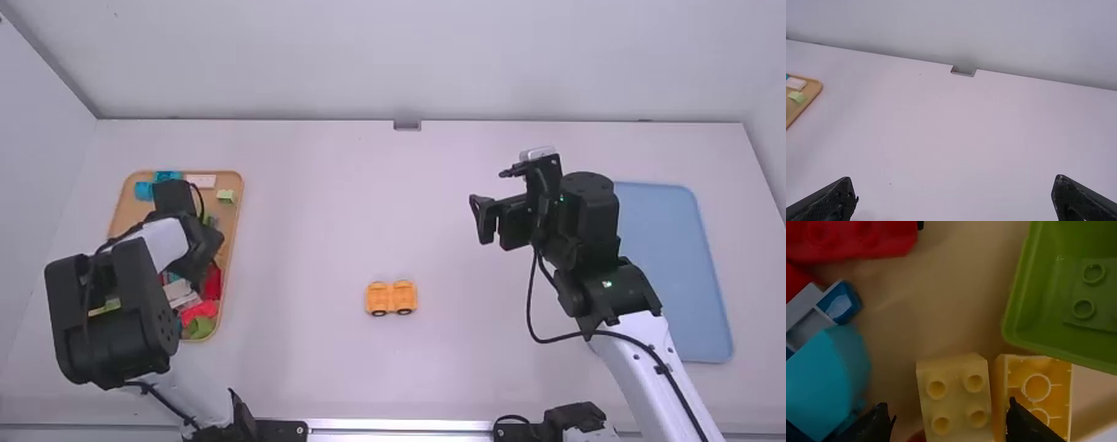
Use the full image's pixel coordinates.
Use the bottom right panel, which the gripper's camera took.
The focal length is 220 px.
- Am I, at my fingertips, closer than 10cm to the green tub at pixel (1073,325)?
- Yep
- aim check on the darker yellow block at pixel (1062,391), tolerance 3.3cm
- Nope
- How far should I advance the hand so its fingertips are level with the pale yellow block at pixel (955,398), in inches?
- Approximately 0.2in
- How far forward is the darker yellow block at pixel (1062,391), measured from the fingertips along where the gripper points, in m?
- Approximately 0.011m
